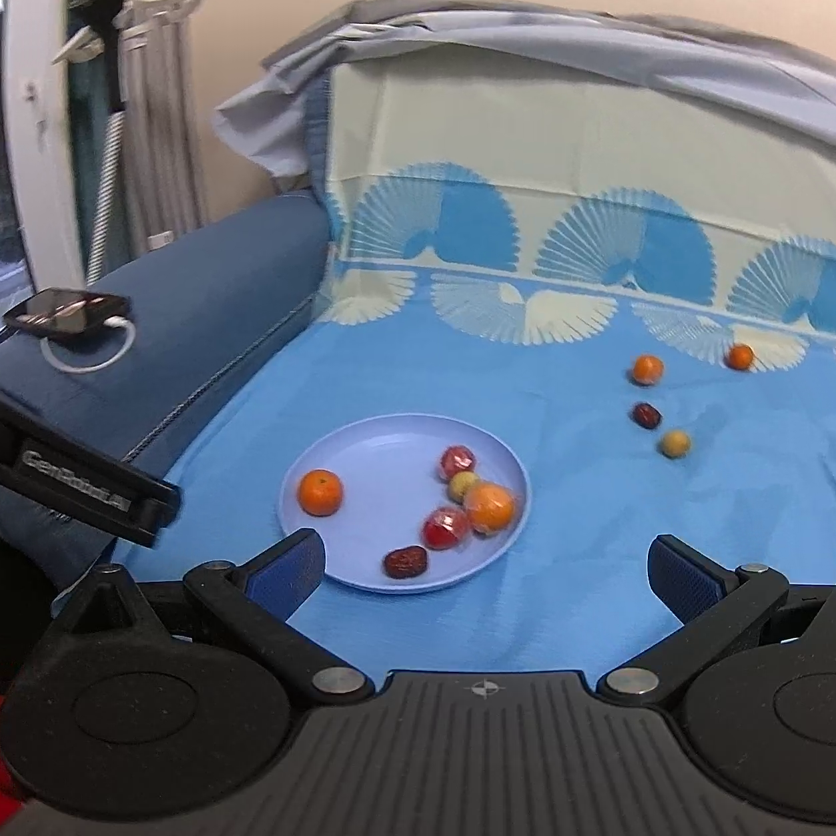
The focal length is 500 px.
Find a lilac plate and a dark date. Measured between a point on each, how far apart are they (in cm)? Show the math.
Lilac plate: pixel (357, 564), depth ≈ 34.4 cm
Dark date: pixel (405, 561), depth ≈ 33.1 cm
Offset across the image ≈ 3.9 cm
Depth offset = 34.4 - 33.1 = 1.3 cm
Total distance = √(offset across the image² + depth offset²) = √(3.9² + 1.3²) = 4.1 cm
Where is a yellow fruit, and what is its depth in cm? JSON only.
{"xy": [675, 444], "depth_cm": 44.7}
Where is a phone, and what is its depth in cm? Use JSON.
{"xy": [68, 311], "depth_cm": 33.0}
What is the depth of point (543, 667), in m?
0.281
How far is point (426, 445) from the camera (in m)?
0.452
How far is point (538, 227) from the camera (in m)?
0.694
